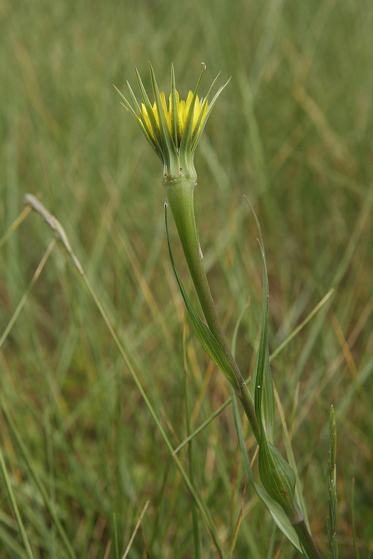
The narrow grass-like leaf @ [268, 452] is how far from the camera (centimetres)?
~29.8 cm
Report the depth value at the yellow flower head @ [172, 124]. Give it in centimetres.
~27.1 cm
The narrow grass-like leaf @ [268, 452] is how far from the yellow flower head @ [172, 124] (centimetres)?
~12.9 cm
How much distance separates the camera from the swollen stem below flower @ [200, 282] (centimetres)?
~27.9 cm
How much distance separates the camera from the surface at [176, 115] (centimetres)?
~27.0 cm
